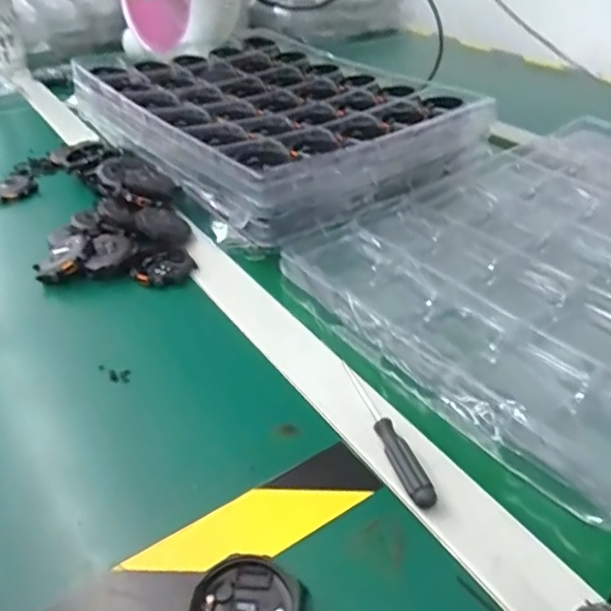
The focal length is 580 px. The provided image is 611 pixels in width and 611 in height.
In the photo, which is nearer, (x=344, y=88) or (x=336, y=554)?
(x=336, y=554)

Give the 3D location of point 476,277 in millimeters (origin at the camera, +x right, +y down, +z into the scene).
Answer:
(138, -23, 466)

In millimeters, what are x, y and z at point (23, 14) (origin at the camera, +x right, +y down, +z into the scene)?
(-548, -565, 1125)

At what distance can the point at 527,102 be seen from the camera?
1.066 metres

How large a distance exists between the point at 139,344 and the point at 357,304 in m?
0.783

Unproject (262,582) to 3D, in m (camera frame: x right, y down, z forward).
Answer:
(-0.020, 0.133, 0.277)

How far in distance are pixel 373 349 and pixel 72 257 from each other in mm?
262

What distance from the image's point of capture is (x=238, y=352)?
114.5 cm

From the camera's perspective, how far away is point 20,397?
3.662 ft

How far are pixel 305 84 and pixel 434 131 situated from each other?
236 millimetres

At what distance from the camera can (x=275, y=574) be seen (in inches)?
10.81

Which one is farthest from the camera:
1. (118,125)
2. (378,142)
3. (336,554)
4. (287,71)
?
(287,71)

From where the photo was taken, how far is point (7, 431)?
44.94 inches

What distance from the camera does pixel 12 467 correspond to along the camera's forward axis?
116.0cm

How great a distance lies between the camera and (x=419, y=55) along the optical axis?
1.279m

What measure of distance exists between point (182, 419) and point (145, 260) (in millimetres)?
775

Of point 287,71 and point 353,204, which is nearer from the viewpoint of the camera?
point 353,204

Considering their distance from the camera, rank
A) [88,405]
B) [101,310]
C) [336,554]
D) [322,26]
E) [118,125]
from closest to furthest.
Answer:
1. [336,554]
2. [118,125]
3. [101,310]
4. [88,405]
5. [322,26]

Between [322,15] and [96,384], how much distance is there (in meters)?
0.926

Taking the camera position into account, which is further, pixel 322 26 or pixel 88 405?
pixel 322 26

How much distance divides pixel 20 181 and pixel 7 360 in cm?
54.1

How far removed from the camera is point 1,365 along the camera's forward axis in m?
1.099

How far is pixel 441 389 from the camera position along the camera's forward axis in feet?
1.208
